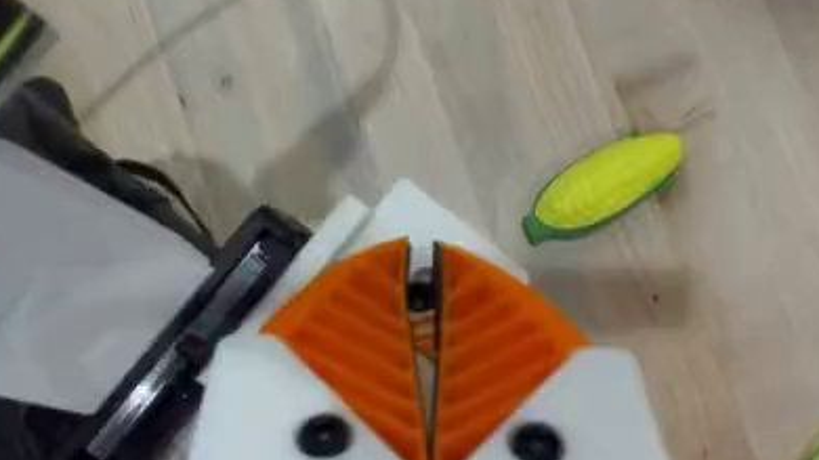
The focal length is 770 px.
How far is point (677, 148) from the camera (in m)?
0.394
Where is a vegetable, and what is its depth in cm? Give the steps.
Position in the image: (603, 187)
Endpoints: (523, 234), (680, 137)
Span in the image = sqrt((680 - 523)^2 + (234 - 137)^2) = 185 px
True span ≈ 9.5 cm
Distance from the camera = focal length * true span / span in the image = 770 * 9.5 / 185 = 39.5 cm
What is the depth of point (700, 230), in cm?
41.3
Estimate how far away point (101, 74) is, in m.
0.433
